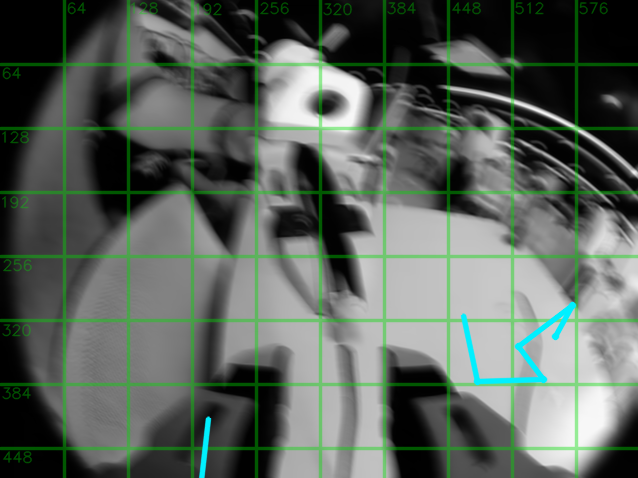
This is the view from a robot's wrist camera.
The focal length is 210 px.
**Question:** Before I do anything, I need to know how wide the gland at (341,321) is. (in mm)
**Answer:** 18 millimetres

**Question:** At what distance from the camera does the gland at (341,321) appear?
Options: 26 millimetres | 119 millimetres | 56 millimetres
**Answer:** 119 millimetres

